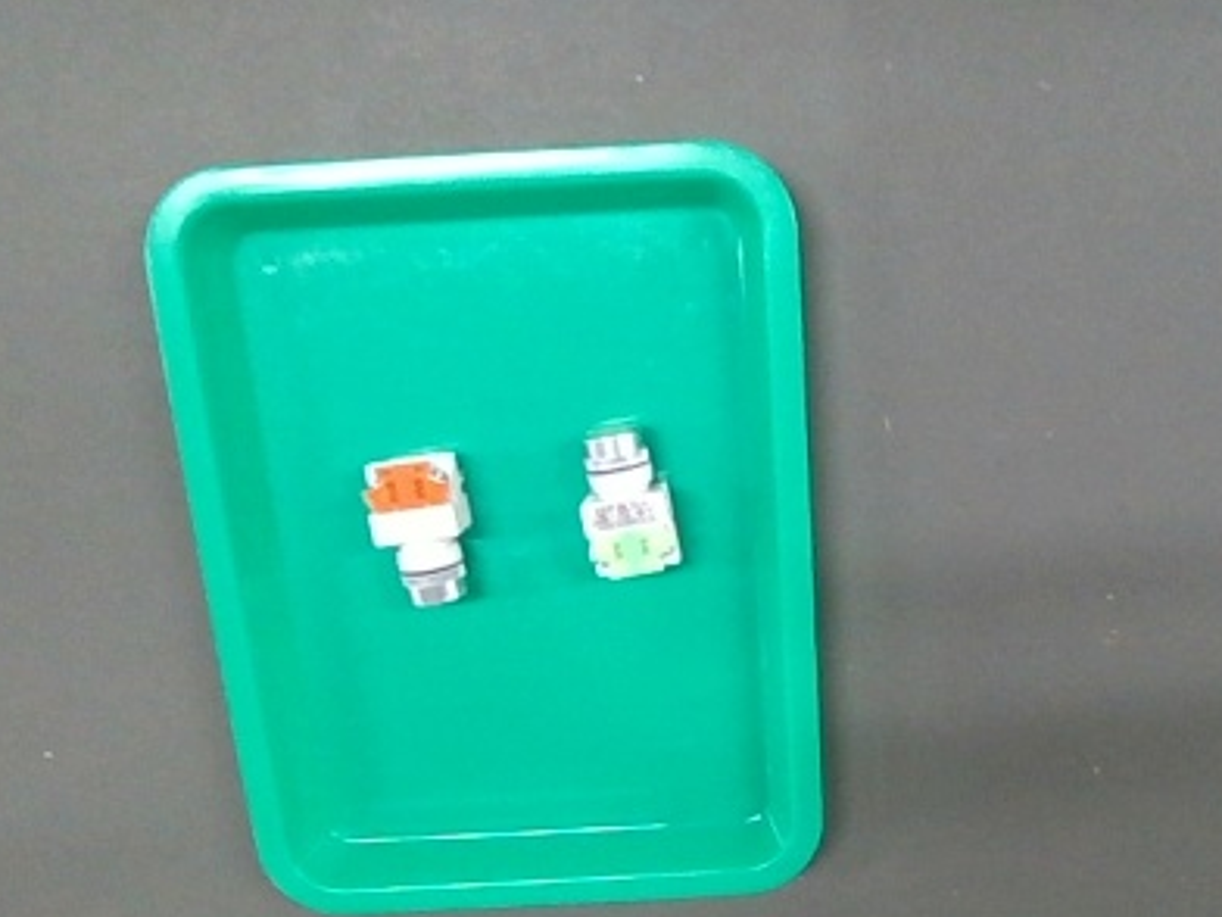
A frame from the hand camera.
[INFO] the green tray span across: 26.2 cm
[INFO] estimated depth of the green tray: 57.5 cm
